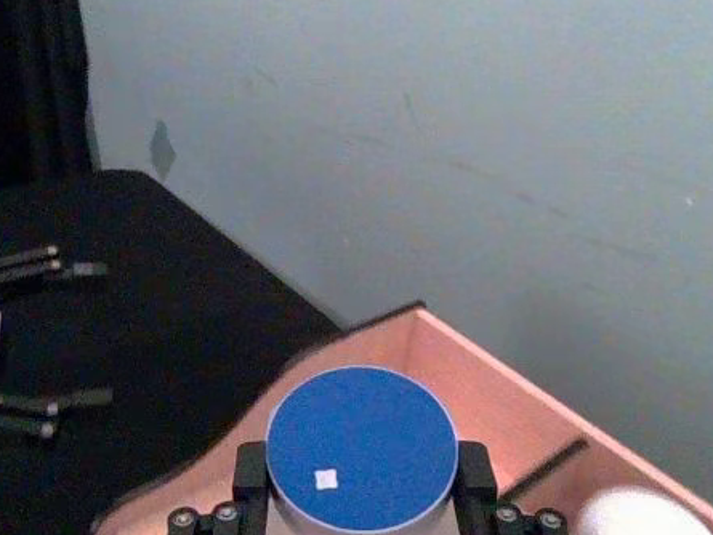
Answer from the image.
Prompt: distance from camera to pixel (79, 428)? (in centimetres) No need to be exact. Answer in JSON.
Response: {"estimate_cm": 42}

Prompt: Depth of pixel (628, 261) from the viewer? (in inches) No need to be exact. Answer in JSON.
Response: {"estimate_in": 13}

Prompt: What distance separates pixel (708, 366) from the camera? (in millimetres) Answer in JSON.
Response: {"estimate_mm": 323}

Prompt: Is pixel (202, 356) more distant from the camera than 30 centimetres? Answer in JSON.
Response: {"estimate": true}

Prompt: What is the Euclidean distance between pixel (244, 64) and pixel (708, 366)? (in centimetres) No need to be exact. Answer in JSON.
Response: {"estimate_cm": 44}

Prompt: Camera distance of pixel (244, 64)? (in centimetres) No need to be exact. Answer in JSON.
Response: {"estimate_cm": 56}

